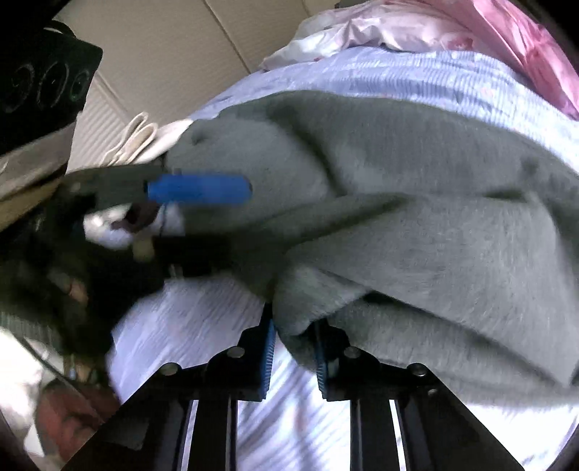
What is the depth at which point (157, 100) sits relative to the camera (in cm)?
97.2

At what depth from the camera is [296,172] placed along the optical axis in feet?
0.615

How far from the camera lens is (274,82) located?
0.463 m

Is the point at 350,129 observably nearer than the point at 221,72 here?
Yes

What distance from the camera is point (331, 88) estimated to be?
0.315 meters

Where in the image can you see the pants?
(398, 217)

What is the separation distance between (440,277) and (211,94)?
1.641 m

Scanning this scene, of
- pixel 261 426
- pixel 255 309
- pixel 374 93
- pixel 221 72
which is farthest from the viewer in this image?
pixel 221 72

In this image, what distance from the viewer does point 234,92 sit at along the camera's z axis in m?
0.588

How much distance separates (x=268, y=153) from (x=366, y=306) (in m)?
0.159

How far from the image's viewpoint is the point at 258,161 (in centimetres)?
19.6

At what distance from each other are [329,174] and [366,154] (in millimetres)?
37

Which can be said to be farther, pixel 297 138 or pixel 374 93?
pixel 374 93

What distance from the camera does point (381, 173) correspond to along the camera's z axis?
0.496 feet

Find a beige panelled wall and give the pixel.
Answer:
[173, 43]

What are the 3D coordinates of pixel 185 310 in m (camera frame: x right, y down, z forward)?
(-0.118, 0.066, 0.219)

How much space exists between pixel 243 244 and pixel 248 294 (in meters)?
0.052

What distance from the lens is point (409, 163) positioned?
0.139m

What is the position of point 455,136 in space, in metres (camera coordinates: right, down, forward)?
(0.119, -0.083, 0.115)
